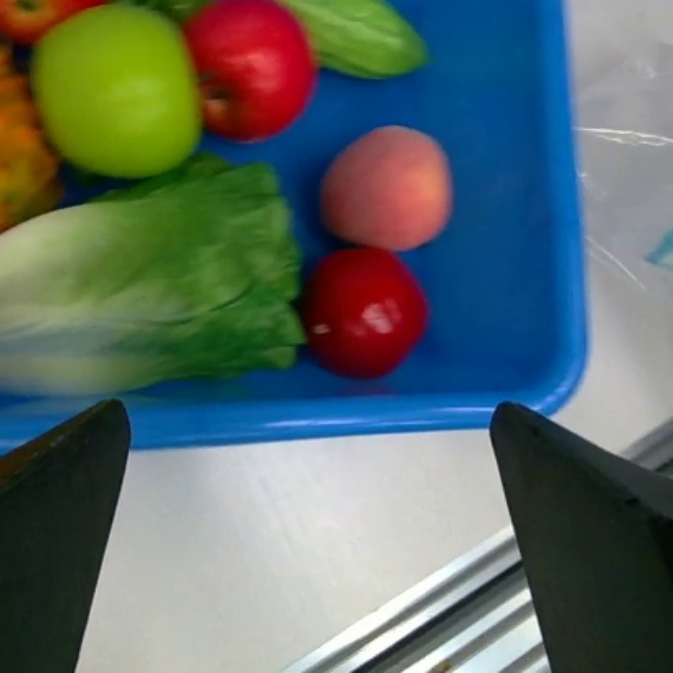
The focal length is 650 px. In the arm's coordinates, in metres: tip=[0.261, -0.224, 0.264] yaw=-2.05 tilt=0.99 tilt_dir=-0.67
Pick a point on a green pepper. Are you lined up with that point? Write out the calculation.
Green pepper: pixel (334, 15)
Where the gripper would land, going straight down: (231, 408)
Offset right in the image ≈ 0.066 m
Offset up in the image ≈ 0.231 m
Image right, in the arm's axes = (cos(yaw), sin(yaw)) = (cos(-2.05), sin(-2.05)) = (-0.461, -0.887)
Image up, in the arm's axes = (-sin(yaw), cos(yaw)) = (0.887, -0.461)
Move = offset right × image right + offset up × image up = 0.066 × (-0.461, -0.887) + 0.231 × (0.887, -0.461) = (0.174, -0.165) m
New position = tip + move = (0.261, -0.224) + (0.174, -0.165) = (0.435, -0.389) m
Distance to move = √(0.174² + (-0.165)²) = 0.240 m
Lined up (within 0.02 m)? 0.240 ≥ 0.02, so no
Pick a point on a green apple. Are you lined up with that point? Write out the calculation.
Green apple: pixel (117, 89)
Where the gripper would land, going straight down: (231, 408)
Offset right in the image ≈ -0.052 m
Offset up in the image ≈ 0.140 m
Image right, in the arm's axes = (cos(yaw), sin(yaw)) = (cos(-2.05), sin(-2.05)) = (-0.461, -0.887)
Image up, in the arm's axes = (-sin(yaw), cos(yaw)) = (0.887, -0.461)
Move = offset right × image right + offset up × image up = -0.052 × (-0.461, -0.887) + 0.140 × (0.887, -0.461) = (0.148, -0.018) m
New position = tip + move = (0.261, -0.224) + (0.148, -0.018) = (0.409, -0.242) m
Distance to move = √(0.148² + (-0.018)²) = 0.149 m
Lined up (within 0.02 m)? 0.149 ≥ 0.02, so no
